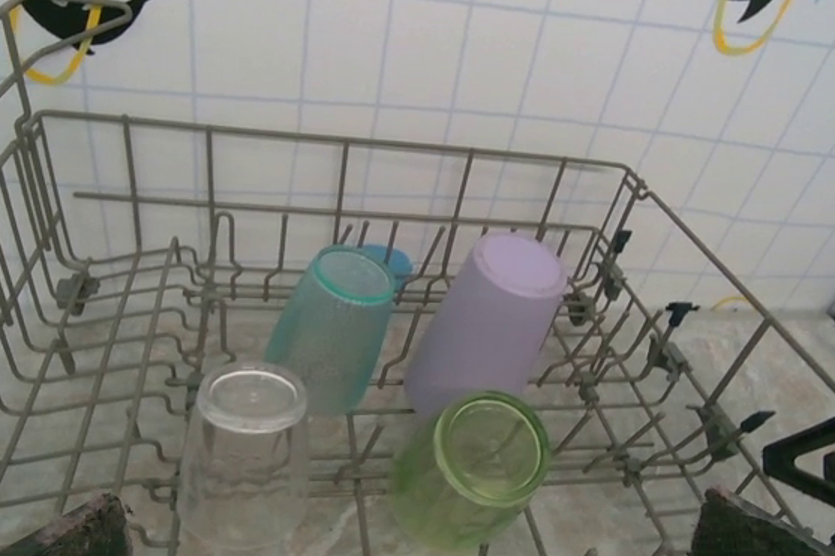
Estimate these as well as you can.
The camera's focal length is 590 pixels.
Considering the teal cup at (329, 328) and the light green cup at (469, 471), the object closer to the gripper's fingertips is the light green cup.
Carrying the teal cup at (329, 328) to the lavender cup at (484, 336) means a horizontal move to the right in the frame.
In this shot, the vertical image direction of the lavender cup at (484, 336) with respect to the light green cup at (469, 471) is up.
